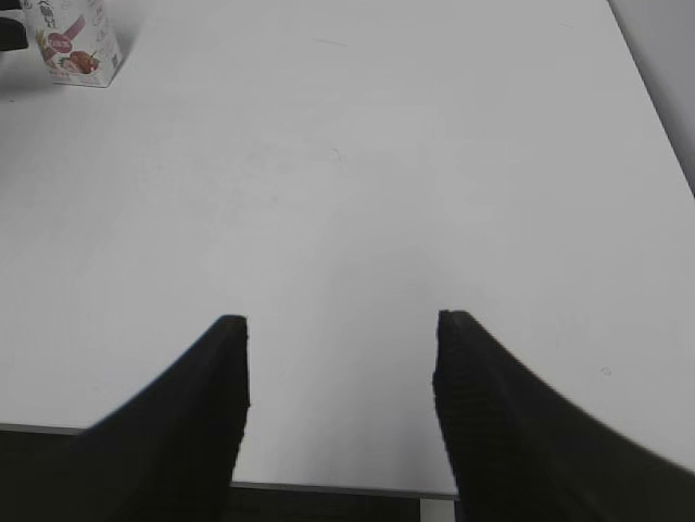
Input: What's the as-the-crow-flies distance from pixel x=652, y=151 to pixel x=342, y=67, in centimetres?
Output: 29.8 cm
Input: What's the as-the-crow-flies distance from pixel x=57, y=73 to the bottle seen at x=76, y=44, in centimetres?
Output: 4.3 cm
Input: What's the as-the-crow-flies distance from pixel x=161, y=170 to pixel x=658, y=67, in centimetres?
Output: 50.5 cm
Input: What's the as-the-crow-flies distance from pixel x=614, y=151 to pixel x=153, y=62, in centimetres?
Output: 43.8 cm
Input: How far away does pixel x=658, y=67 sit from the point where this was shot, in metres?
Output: 0.559 m
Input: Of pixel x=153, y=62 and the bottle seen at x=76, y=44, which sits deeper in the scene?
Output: pixel x=153, y=62
